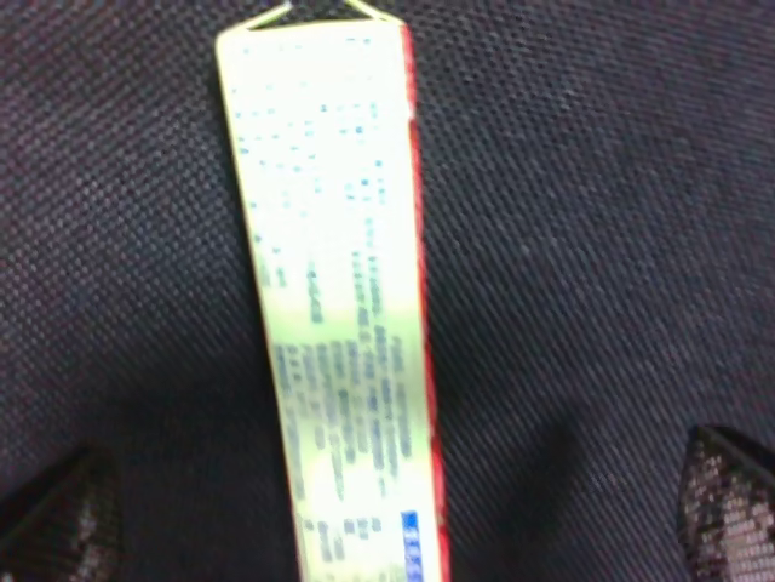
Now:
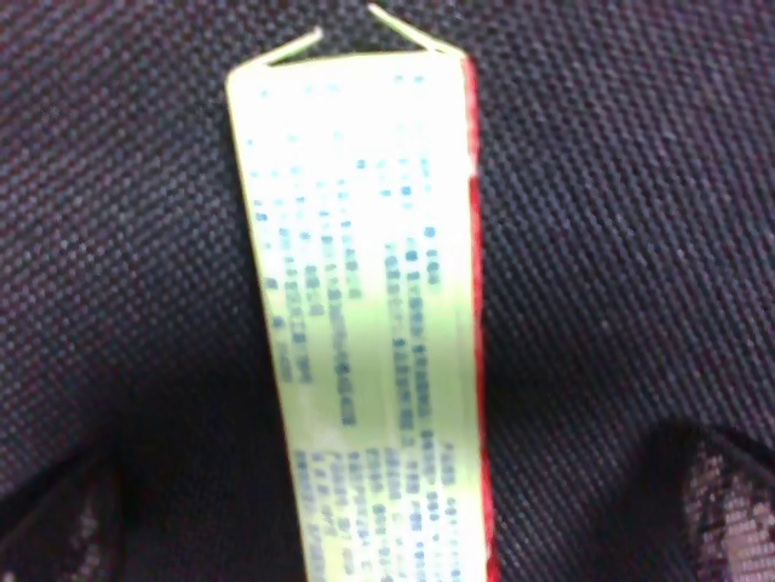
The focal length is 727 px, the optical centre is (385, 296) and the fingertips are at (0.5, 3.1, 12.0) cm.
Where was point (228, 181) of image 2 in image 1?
[215, 128]
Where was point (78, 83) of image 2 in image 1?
[92, 46]
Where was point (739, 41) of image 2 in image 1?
[622, 15]
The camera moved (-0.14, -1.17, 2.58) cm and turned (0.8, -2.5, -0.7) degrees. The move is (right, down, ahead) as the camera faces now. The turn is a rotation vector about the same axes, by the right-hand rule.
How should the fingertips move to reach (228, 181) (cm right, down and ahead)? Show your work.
In image 1: (215, 128)
Lens distortion: small
With the camera's turn undone = (215, 128) rotated by (-0.8, 2.5, 0.7) degrees = (251, 138)
Disparity in y = 138 − 181 = -43 px
Pixels from centre = 138 − 296 = -158 px
Depth = (focal length × move down − pixels from centre × move ahead) ÷ disparity = (727 × (-1.17) − (-158) × 2.58) ÷ (-43) = (-850.59 − (-407.64)) ÷ (-43) = -442.95 ÷ (-43) = 10.3 cm
Right of the camera = (x − centre x) × depth ÷ focal length = (228 − 385) × 10.3 ÷ 727 = -2.2 cm
Down from the camera = (y − centre y) × depth ÷ focal length = (181 − 296) × 10.3 ÷ 727 = -1.6 cm
Offset = (right, down, depth) − fingertips = (-2.2, -1.6, 10.3) − (0.5, 3.1, 12.0) = (-2.7, -4.7, -1.7) cm
Would closing now pinch that exact spot? no
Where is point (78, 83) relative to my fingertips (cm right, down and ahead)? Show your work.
In image 1: (92, 46)
Lens distortion: small
With the camera's turn undone = (92, 46) rotated by (-0.8, 2.5, 0.7) degrees = (132, 58)
Disparity in x = 132 − 78 = 54 px
Pixels from centre = 132 − 385 = -253 px
Depth = (focal length × move right − pixels from centre × move ahead) ÷ disparity = (727 × (-0.14) − (-253) × 2.58) ÷ 54 = (-101.78 − (-652.74)) ÷ 54 = 550.96 ÷ 54 = 10.2 cm
Right of the camera = (x − centre x) × depth ÷ focal length = (78 − 385) × 10.2 ÷ 727 = -4.3 cm
Down from the camera = (y − centre y) × depth ÷ focal length = (83 − 296) × 10.2 ÷ 727 = -3.0 cm
Offset = (right, down, depth) − fingertips = (-4.3, -3.0, 10.2) − (0.5, 3.1, 12.0) = (-4.8, -6.1, -1.8) cm
Would closing now pinch that exact spot? no
